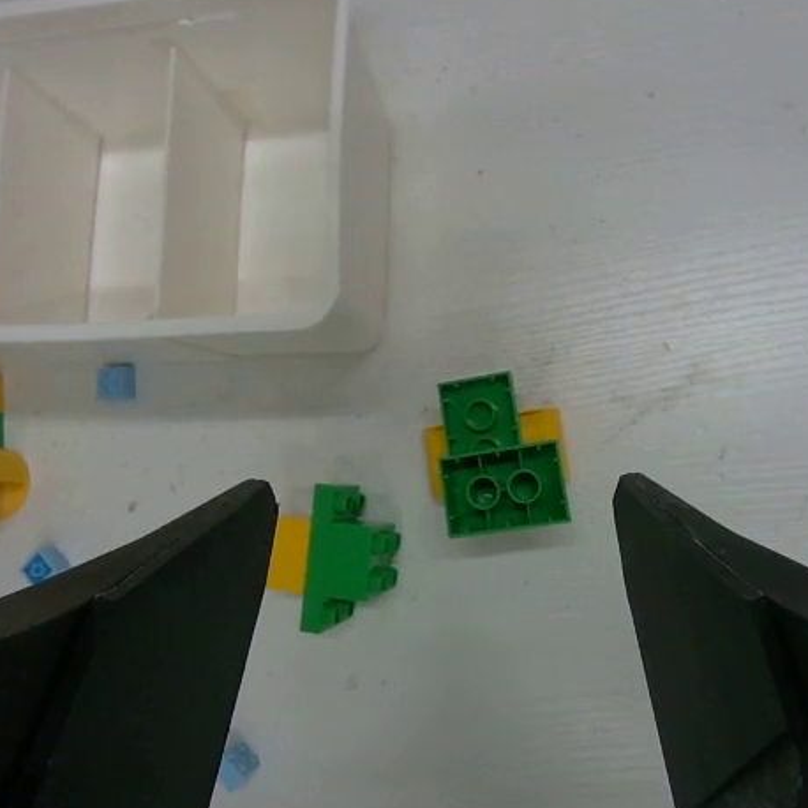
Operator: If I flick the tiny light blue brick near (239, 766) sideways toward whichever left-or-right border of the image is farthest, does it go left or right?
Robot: right
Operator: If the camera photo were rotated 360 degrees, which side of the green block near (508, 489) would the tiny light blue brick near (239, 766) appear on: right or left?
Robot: left
